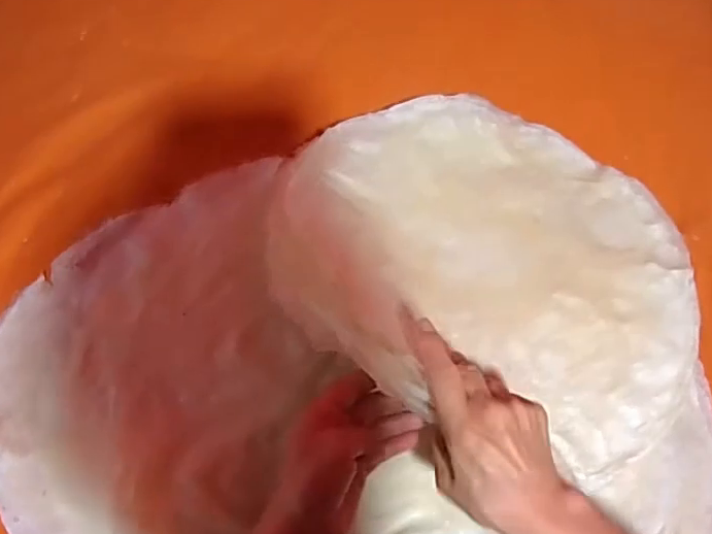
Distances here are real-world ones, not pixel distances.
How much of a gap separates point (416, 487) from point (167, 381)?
205 mm

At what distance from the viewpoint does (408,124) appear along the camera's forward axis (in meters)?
0.58

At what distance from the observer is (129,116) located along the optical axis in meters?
0.58

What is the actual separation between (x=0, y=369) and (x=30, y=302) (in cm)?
6.1

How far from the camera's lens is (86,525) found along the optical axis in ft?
1.29

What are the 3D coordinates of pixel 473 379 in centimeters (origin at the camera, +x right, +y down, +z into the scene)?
(7.6, 7.2, 39.7)

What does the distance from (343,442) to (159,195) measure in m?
0.29

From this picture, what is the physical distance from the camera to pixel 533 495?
356mm

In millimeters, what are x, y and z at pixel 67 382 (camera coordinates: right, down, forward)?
(-219, 82, 438)

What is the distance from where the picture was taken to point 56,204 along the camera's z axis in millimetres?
523

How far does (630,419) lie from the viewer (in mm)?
482

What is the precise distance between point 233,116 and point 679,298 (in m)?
0.46

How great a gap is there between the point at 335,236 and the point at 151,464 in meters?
0.21

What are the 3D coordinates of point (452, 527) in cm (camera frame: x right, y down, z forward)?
(7.2, 19.2, 43.9)

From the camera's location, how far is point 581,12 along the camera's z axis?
0.79 metres

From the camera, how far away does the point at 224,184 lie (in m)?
0.55

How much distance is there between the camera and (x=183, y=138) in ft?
1.91
